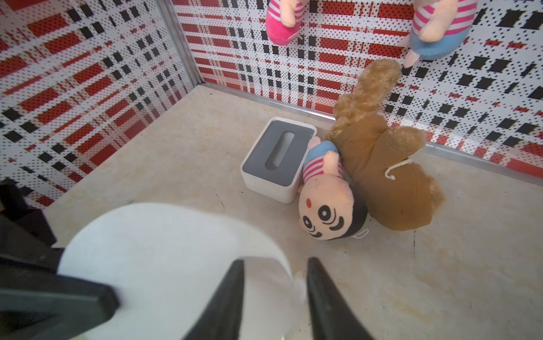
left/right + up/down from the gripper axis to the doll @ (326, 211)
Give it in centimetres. right by 8.1 cm, down by 10.4 cm
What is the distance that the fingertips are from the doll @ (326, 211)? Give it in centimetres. 22.0 cm
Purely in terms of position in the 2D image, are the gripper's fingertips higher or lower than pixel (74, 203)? lower
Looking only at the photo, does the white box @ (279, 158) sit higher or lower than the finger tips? higher
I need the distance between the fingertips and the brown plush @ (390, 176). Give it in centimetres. 29.6 cm
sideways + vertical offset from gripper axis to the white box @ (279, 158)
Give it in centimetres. right by 1.1 cm, down by 8.4 cm
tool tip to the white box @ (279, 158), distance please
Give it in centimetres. 33.3 cm
